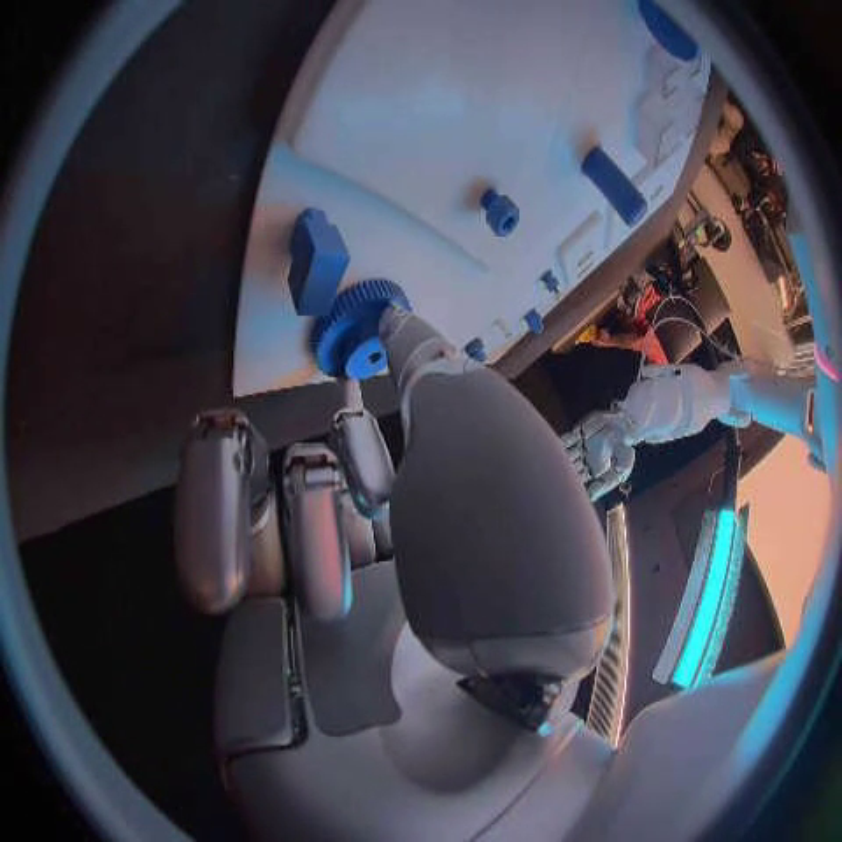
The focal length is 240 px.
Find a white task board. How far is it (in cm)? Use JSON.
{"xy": [407, 200], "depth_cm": 7.0}
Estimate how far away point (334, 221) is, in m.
0.074
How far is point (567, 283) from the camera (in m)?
0.246
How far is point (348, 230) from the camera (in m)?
0.081
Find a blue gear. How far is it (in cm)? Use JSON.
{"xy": [346, 341], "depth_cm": 12.4}
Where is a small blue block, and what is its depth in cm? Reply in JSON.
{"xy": [316, 246], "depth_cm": 5.9}
